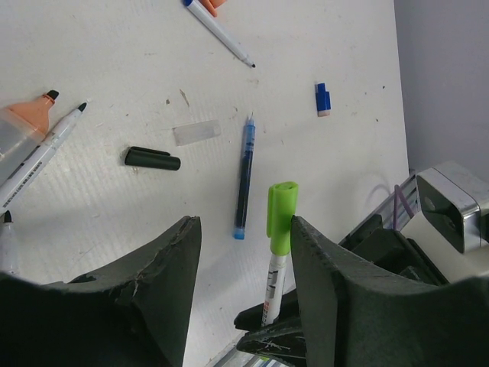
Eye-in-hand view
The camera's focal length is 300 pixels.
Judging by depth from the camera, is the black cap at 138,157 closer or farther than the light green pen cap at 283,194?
farther
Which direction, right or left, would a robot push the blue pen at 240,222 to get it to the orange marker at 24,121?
left
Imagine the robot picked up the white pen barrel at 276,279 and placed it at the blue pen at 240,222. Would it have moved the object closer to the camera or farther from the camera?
farther
